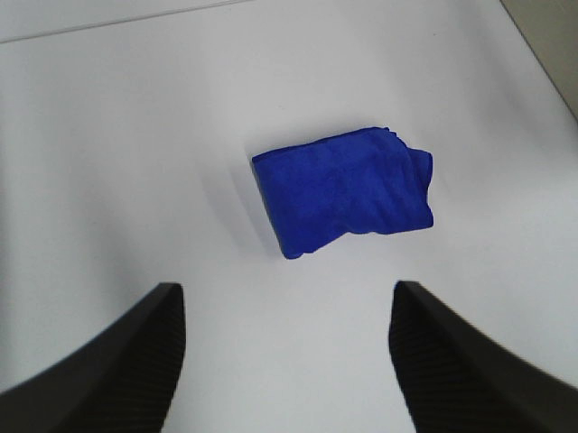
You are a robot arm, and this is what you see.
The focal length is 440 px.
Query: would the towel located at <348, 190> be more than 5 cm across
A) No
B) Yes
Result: B) Yes
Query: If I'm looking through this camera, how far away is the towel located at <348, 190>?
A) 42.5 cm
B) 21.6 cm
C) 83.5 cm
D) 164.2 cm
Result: A) 42.5 cm
